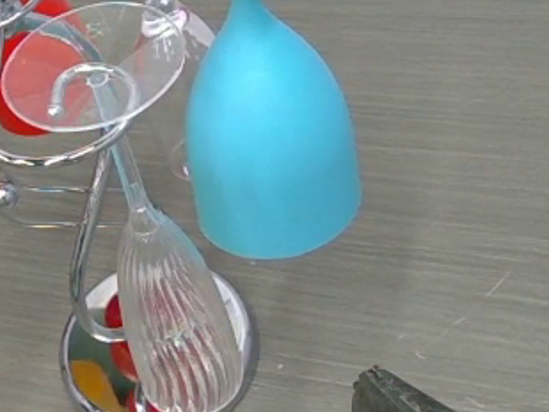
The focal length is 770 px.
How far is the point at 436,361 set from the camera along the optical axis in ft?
1.773

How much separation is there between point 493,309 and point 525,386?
6.0 cm

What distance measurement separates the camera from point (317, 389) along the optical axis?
20.99 inches

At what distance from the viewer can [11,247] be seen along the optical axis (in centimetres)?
63.4

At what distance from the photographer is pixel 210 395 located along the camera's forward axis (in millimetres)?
386

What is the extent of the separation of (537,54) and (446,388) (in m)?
0.325

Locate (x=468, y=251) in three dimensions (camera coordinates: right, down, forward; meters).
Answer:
(0.140, 0.035, 0.592)

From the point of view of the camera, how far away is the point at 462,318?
0.558 metres

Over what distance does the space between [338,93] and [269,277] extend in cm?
24.8

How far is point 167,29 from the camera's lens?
0.253m

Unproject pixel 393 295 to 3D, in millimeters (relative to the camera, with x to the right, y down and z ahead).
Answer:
(85, 67, 575)

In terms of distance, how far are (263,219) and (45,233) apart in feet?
1.099

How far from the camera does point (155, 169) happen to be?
67.2 centimetres

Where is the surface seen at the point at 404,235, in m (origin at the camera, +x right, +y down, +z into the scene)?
(0.096, 0.024, 0.606)

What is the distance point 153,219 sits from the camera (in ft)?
1.002

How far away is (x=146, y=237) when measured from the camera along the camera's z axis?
31.2 cm

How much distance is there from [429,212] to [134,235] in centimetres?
35.2

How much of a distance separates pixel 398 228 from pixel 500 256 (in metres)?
0.076
